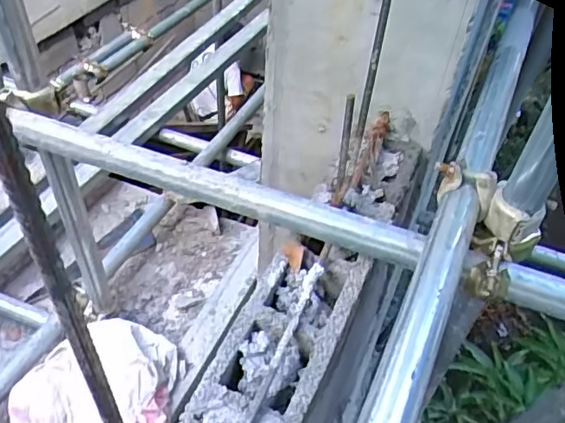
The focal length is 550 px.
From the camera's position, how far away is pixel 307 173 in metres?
1.131

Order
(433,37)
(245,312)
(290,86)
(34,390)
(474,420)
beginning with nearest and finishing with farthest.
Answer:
1. (245,312)
2. (433,37)
3. (290,86)
4. (34,390)
5. (474,420)

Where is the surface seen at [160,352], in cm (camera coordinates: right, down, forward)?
(-26.4, 30.5, 119.7)

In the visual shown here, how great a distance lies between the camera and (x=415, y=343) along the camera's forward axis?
526mm

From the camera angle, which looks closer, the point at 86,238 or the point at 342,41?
the point at 342,41

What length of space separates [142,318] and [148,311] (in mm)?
23

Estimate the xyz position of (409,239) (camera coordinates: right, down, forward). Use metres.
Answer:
(0.159, 0.035, 0.695)

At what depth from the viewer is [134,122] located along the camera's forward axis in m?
1.920

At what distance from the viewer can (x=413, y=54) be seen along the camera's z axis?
33.90 inches

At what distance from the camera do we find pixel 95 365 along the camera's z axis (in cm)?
28.1

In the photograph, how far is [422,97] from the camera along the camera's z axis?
0.893 m

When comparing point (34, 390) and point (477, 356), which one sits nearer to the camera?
point (34, 390)

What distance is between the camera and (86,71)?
6.930ft

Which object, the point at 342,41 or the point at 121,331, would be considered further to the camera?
the point at 121,331

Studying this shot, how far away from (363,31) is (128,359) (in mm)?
790

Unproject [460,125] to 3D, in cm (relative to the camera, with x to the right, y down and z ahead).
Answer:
(29.1, -14.0, 90.3)

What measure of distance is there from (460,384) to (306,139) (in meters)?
1.577

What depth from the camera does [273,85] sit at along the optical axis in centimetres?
101.4

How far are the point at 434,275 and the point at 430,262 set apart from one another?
0.019 m

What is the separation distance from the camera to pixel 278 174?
46.59 inches

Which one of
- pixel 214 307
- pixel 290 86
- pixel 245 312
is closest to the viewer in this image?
pixel 245 312

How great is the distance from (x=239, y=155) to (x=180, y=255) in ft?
1.424

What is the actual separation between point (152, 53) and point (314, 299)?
2307 millimetres
